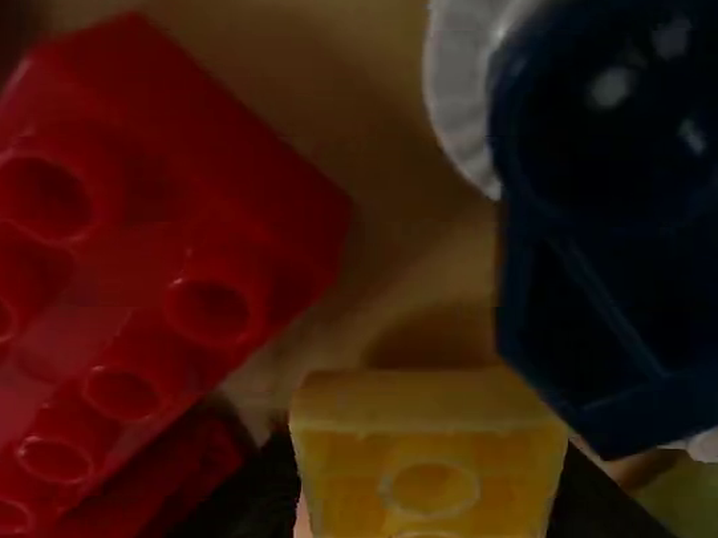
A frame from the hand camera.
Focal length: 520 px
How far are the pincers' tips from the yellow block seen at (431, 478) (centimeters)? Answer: About 2.6 cm.
